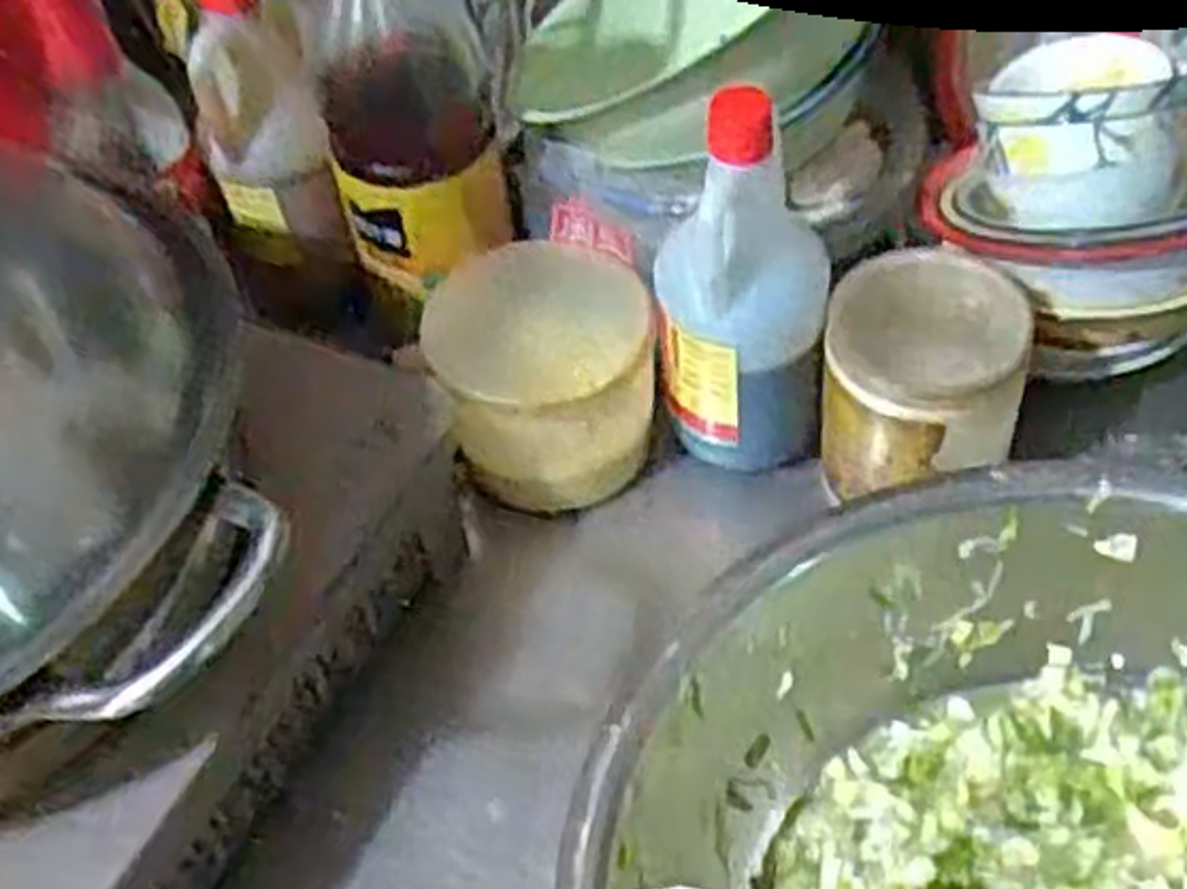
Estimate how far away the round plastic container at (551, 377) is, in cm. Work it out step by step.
Edge pixels: (537, 239), (537, 513)
Real span: about 14.4 cm
Span in pixels = 513 - 239 = 274 px
Focal length: about 1370 px
Distance = focal length * real span / span in pixels = 1370 * 14.4 / 274 = 72.0 cm
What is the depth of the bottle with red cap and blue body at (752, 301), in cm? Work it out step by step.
Edge pixels: (740, 83), (740, 470)
Real span: about 19.0 cm
Span in pixels = 470 - 83 = 387 px
Distance = focal length * real span / span in pixels = 1370 * 19.0 / 387 = 67.3 cm
